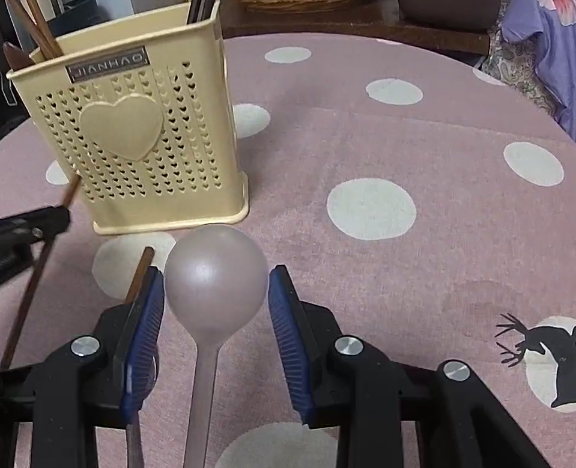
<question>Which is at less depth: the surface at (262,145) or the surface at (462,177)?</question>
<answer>It's the surface at (462,177).</answer>
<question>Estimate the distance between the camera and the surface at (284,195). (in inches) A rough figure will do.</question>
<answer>12 inches, roughly.</answer>
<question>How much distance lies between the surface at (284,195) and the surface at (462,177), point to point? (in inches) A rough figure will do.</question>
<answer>Looks like 6 inches.</answer>
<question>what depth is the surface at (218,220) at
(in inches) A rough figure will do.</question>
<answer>Estimated at 11 inches.</answer>
